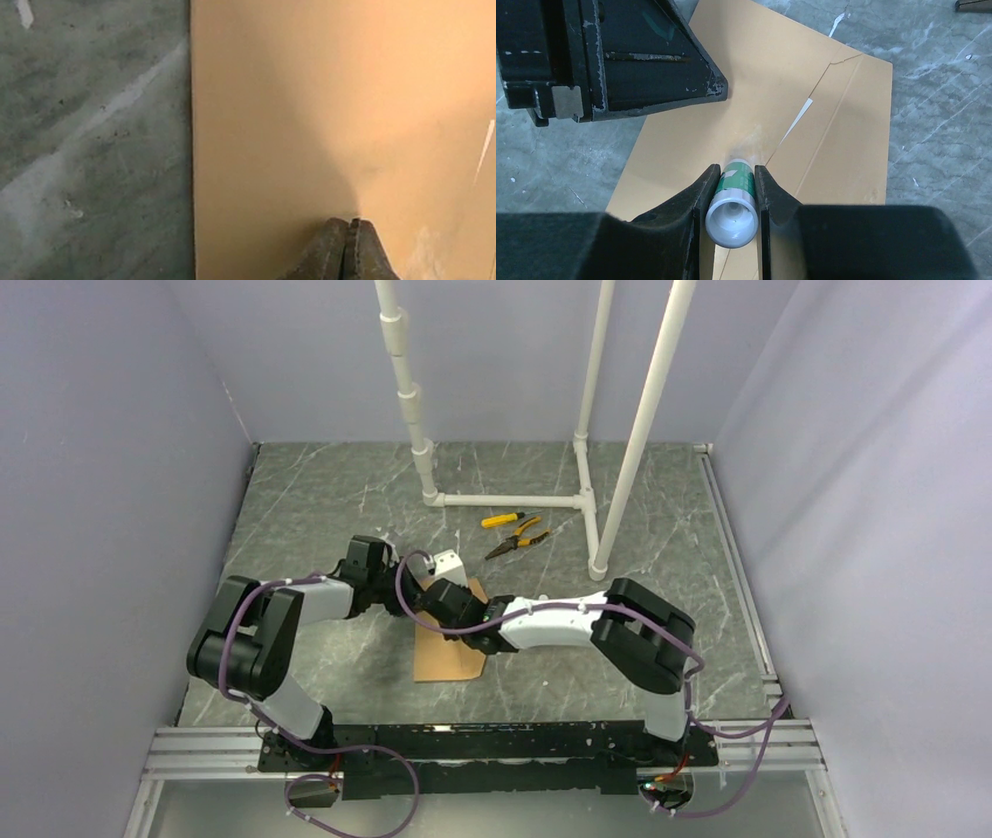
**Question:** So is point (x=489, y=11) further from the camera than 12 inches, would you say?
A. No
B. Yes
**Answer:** A

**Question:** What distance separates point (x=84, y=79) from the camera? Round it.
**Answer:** 4 inches.

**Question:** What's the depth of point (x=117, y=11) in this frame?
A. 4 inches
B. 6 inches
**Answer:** A

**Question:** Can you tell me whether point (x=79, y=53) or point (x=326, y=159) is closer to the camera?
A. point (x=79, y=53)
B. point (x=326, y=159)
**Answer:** A

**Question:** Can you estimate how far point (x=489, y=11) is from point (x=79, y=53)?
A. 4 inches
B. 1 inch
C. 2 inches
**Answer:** A

